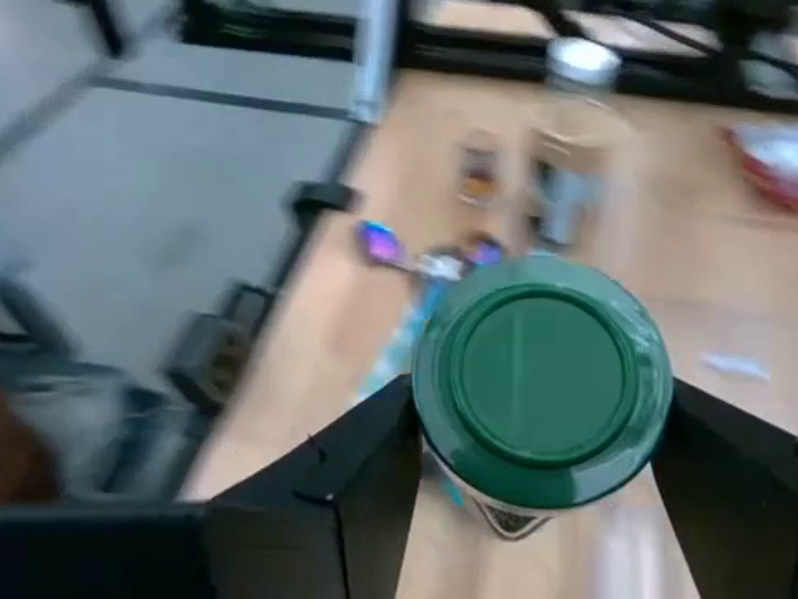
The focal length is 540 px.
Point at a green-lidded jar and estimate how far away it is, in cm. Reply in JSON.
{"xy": [546, 380], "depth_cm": 8.0}
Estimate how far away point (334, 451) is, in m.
0.071
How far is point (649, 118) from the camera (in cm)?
56.7
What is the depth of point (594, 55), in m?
0.436
